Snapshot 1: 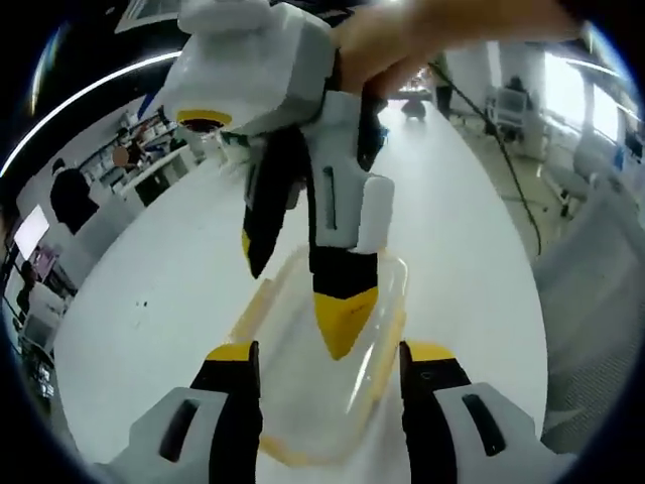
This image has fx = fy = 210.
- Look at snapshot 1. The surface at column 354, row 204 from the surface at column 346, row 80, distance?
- Approximately 0.056 m.
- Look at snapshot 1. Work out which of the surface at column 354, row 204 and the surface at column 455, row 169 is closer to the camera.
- The surface at column 354, row 204.
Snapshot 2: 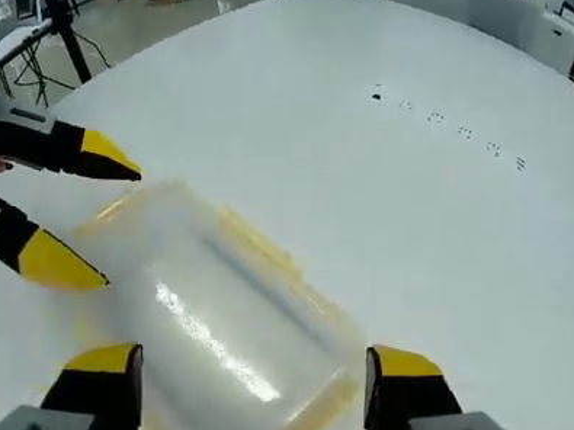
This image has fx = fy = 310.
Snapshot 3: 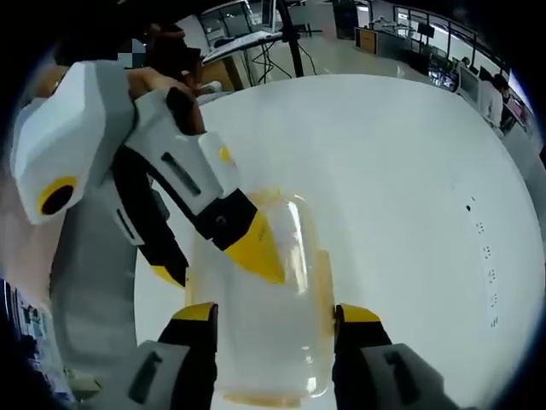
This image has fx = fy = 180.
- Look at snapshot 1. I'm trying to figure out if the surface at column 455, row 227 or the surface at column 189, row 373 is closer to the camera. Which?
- The surface at column 189, row 373.
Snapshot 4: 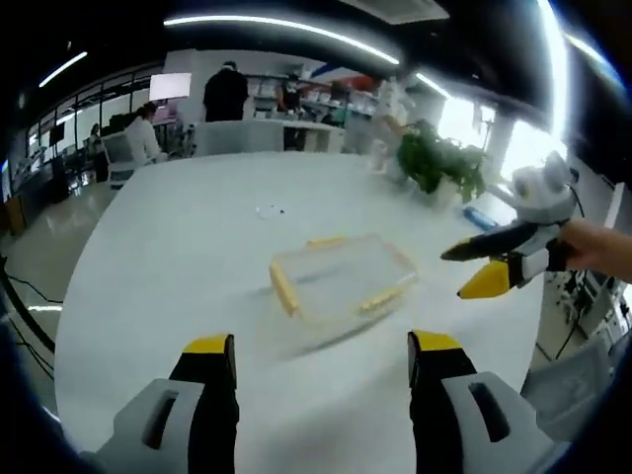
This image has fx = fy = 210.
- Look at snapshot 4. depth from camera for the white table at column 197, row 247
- Approximately 0.319 m.
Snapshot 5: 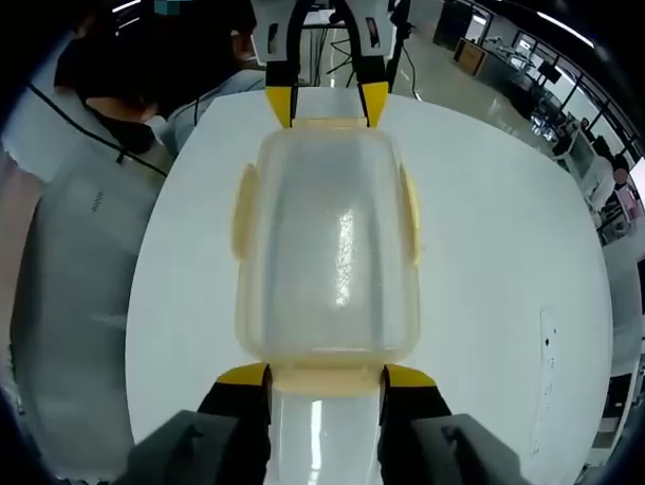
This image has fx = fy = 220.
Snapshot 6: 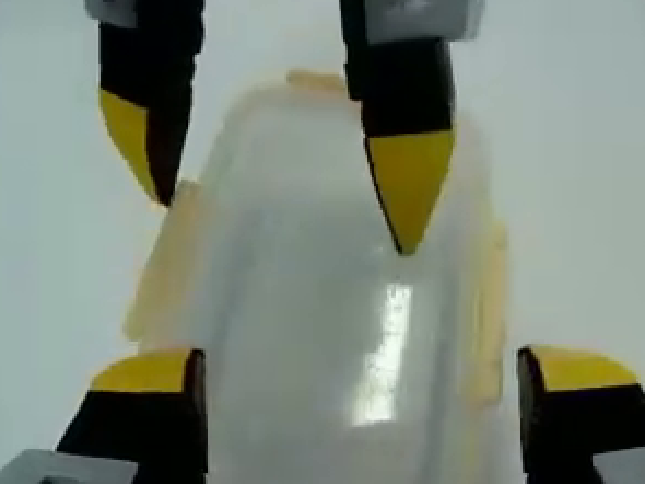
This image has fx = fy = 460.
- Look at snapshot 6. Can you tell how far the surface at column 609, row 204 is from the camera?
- Approximately 0.225 m.
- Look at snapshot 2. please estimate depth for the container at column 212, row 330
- Approximately 0.204 m.
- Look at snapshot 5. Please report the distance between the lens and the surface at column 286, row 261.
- Approximately 0.182 m.
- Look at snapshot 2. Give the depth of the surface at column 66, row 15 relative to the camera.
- Approximately 0.510 m.
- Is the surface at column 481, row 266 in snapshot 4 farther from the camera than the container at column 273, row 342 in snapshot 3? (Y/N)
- Y.
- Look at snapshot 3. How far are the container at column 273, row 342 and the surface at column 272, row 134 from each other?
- Approximately 0.321 m.
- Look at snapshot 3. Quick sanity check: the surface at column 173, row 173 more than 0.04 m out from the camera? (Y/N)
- Y.
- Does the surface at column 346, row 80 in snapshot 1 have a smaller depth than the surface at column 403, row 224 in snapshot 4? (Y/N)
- Y.
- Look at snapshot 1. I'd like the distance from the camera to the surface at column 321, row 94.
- Approximately 0.069 m.
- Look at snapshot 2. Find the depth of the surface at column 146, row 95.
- Approximately 0.409 m.
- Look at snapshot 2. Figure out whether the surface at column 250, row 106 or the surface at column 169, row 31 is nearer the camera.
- The surface at column 250, row 106.
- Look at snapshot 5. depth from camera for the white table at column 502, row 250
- Approximately 0.240 m.
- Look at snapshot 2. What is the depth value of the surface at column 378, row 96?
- Approximately 0.374 m.
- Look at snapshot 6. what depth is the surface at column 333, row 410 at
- Approximately 0.198 m.
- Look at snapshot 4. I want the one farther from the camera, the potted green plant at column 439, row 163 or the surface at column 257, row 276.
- The potted green plant at column 439, row 163.
